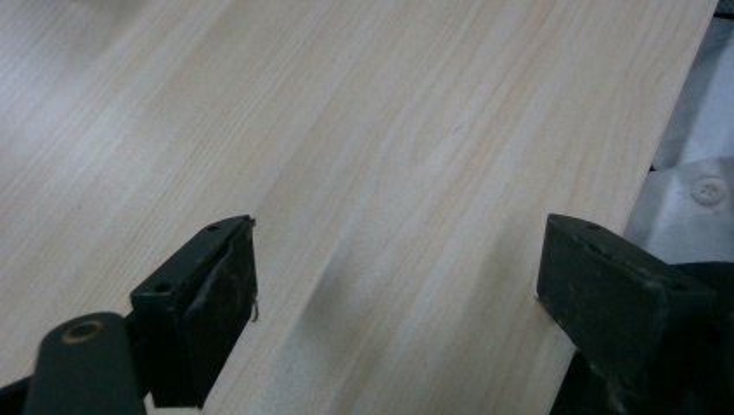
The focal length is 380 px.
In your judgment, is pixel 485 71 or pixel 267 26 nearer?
pixel 485 71

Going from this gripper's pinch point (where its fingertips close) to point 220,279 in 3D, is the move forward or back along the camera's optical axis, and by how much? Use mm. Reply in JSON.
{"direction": "back", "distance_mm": 37}

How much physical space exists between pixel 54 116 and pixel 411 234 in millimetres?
185

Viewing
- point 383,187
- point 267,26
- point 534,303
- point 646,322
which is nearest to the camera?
point 646,322

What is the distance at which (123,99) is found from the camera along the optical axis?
17.6 cm

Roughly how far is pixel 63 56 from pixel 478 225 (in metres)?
0.228

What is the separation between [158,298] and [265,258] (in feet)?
0.234

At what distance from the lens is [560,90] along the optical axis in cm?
13.1

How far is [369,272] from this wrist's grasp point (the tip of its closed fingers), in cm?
1.9

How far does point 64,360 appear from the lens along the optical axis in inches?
2.16

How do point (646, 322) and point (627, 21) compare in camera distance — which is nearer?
point (646, 322)

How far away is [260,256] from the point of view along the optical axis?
0.437 feet

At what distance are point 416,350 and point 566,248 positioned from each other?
0.054 m

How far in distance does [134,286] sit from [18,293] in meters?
0.056

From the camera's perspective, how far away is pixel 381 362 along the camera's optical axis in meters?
0.113

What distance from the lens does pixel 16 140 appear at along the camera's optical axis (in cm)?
18.2

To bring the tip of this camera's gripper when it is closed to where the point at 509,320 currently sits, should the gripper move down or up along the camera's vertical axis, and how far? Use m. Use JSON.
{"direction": "down", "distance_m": 0.026}

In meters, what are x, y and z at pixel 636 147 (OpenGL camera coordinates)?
(0.086, 0.019, -0.119)

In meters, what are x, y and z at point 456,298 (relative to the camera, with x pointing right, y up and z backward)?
(0.027, -0.028, -0.115)

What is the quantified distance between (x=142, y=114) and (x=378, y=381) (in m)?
0.153

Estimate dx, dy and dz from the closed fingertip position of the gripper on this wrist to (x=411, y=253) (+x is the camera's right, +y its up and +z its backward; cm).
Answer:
(0.5, -0.7, -0.9)

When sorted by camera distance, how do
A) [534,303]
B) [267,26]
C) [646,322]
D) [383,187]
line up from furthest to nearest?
[267,26] → [383,187] → [534,303] → [646,322]

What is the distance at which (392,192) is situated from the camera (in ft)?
0.430

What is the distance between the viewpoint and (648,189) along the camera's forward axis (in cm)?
11.7

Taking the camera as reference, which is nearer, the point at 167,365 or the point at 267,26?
the point at 167,365

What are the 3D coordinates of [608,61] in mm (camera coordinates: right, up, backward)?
(85, 52, -131)

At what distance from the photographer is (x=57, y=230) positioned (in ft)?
0.516
